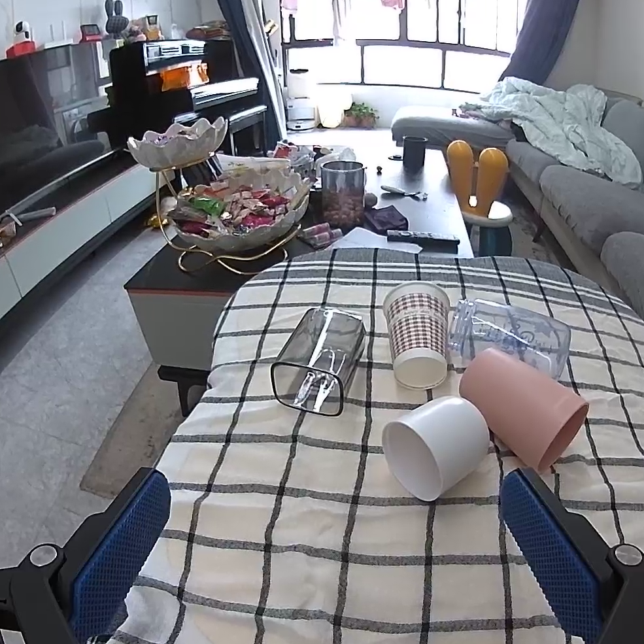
Operator: Seen from in front of a backlit sign showing this photo, does the checked paper cup at (419,342) appear to the right or left of the pink cup at (525,406)? Answer in JSON.
Robot: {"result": "left"}
Operator: Would a gripper moving from the pink cup at (525,406) to the checked paper cup at (419,342) need to go rightward in the frame? Answer in JSON.
Robot: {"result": "no"}
